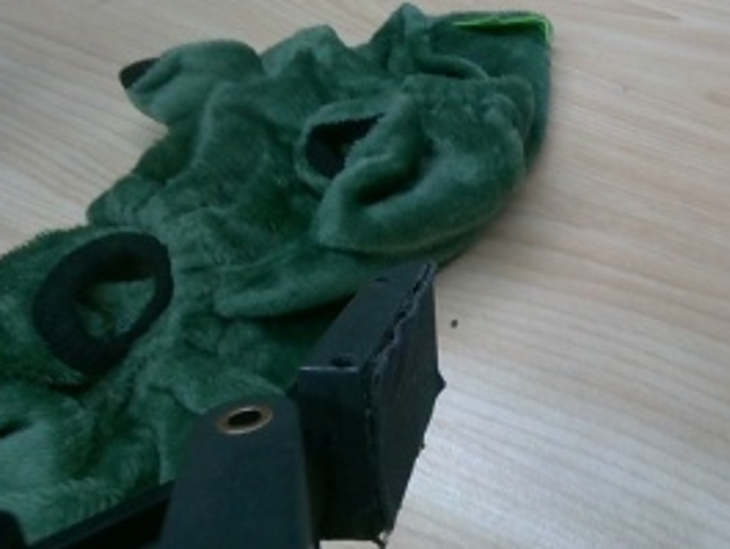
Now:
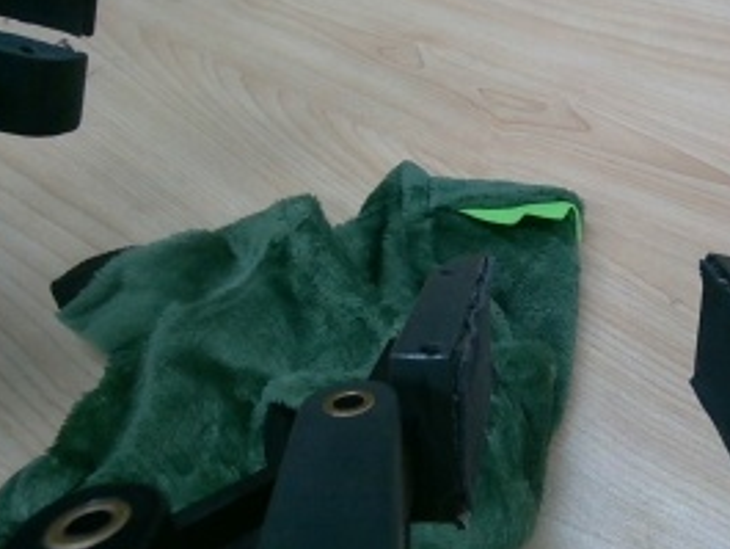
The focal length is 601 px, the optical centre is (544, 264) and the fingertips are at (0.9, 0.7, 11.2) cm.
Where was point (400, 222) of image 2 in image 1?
[404, 36]
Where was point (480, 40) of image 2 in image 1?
out of view
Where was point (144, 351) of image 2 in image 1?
[200, 116]
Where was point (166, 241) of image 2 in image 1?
[214, 42]
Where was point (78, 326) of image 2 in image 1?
[144, 101]
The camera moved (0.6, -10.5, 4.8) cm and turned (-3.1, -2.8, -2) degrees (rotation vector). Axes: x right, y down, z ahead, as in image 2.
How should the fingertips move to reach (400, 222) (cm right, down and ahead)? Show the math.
In image 1: (404, 36)
Lens distortion: small
Corrected for the turn = (404, 36) rotated by (3.1, 2.8, 2) degrees = (441, -4)
Disparity in y = -4 - 222 = -226 px
Pixels from centre = -4 - 264 = -268 px
Depth = (focal length * move down - pixels from centre * move ahead) / disparity = (601 * (-10.5) - (-268) * 4.8) / (-226) = (-6310.5 - (-1286.4)) / (-226) = -5024.1 / (-226) = 22.2 cm
Right of the camera = (x - centre x) * depth / focal length = (400 - 544) * 22.2 / 601 = -5.3 cm
Down from the camera = (y - centre y) * depth / focal length = (222 - 264) * 22.2 / 601 = -1.6 cm
Offset = (right, down, depth) - fingertips = (-5.3, -1.6, 22.2) - (0.9, 0.7, 11.2) = (-6.2, -2.3, 11.0) cm
If I closed now, would that point be between the fingertips? no
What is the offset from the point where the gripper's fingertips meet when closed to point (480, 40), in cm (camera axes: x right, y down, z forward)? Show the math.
In image 1: out of view, so can't triangulate
Depth ≈ 31.5 cm
Right of the camera = (x - centre x) * depth / focal length = (480 - 544) * 31.5 / 601 = -3.4 cm
Down from the camera = (y - centre y) * depth / focal length = (40 - 264) * 31.5 / 601 = -11.7 cm
Offset = (right, down, depth) - fingertips = (-3.4, -11.7, 31.5) - (0.9, 0.7, 11.2) = (-4.3, -12.4, 20.3) cm
If I closed now, would that point be between the fingertips? no
